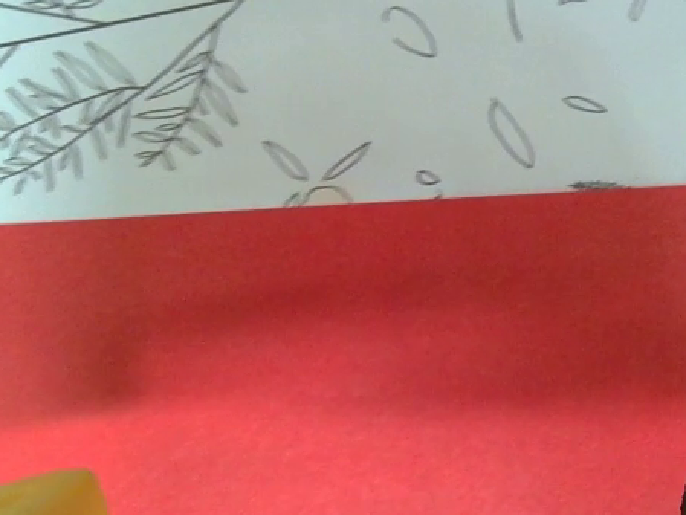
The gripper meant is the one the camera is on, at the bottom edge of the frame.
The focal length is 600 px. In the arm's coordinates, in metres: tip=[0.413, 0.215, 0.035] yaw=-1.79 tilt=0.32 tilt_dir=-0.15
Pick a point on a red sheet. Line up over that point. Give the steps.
Red sheet: at (388, 405)
Where the gripper would land: (400, 439)
Error right in the picture ≈ -0.002 m
Error up in the picture ≈ 0.007 m
Picture right, in the arm's axes = (cos(yaw), sin(yaw)) = (cos(-1.79), sin(-1.79)) = (-0.217, -0.976)
Picture up, in the arm's axes = (-sin(yaw), cos(yaw)) = (0.976, -0.217)
Move = error right × picture right + error up × picture up = -0.002 × (-0.217, -0.976) + 0.007 × (0.976, -0.217) = (0.007, 0.000) m
Target = tip + move = (0.413, 0.215) + (0.007, 0.000) = (0.420, 0.215) m
Distance to move = √(0.007² + 0.000²) = 0.007 m
Lined up before moving (within 0.02 m)? 0.007 < 0.02, so yes
